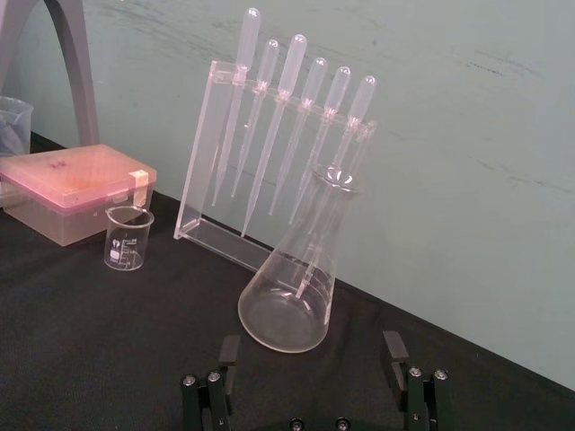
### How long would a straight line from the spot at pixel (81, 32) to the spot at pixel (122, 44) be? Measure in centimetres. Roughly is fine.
About 43 cm

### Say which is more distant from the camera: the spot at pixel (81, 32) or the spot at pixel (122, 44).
The spot at pixel (122, 44)

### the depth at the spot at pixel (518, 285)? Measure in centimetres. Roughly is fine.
About 60 cm

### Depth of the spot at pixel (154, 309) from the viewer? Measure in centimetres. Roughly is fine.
About 29 cm

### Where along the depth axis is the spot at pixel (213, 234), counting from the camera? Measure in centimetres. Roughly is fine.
About 41 cm

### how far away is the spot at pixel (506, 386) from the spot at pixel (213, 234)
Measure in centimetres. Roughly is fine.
About 35 cm

